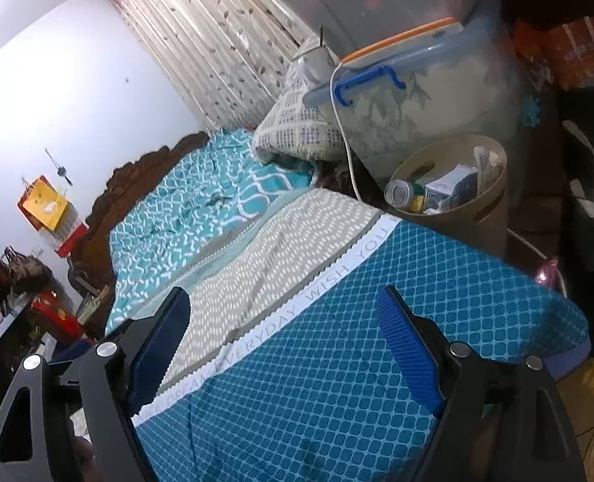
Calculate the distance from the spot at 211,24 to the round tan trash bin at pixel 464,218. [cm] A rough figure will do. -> approximately 182 cm
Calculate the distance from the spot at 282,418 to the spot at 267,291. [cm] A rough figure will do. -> approximately 23 cm
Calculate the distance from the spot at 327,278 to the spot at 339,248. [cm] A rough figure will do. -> approximately 6 cm
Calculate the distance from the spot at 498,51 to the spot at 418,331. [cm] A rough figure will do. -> approximately 55 cm
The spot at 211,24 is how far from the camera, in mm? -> approximately 1358 mm
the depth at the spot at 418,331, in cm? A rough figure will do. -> approximately 9 cm
